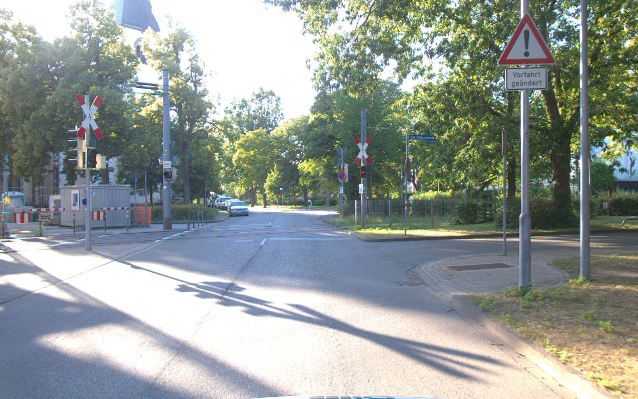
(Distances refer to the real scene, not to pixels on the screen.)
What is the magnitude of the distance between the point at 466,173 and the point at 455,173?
114cm

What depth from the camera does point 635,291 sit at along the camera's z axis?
798 centimetres

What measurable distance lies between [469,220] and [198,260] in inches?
654

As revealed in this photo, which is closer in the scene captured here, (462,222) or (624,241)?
(624,241)

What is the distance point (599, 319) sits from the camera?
6265 mm

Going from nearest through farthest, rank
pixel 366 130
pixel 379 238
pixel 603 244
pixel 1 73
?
1. pixel 603 244
2. pixel 379 238
3. pixel 366 130
4. pixel 1 73

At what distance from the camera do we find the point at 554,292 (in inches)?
325

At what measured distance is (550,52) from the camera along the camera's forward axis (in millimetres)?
7847

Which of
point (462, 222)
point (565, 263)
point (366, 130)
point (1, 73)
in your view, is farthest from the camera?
point (1, 73)

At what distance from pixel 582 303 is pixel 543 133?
51.5ft

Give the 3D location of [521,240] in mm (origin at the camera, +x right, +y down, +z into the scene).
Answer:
(6489, 1378, 17613)

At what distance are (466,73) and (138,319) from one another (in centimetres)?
1308

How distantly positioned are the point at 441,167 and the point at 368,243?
4.93 meters

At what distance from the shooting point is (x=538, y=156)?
22.2 m

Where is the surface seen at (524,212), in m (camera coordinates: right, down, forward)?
(7.82, 0.60, 20.94)

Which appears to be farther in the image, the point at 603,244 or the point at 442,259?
the point at 603,244

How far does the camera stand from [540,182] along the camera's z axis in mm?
24147

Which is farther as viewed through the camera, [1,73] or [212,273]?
[1,73]

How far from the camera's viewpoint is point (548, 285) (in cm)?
911

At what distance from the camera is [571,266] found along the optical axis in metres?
10.8

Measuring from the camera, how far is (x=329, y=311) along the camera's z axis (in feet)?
24.7

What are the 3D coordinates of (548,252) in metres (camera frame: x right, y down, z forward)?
(5.65, 1.34, 13.54)

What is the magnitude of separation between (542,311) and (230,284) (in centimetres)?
558
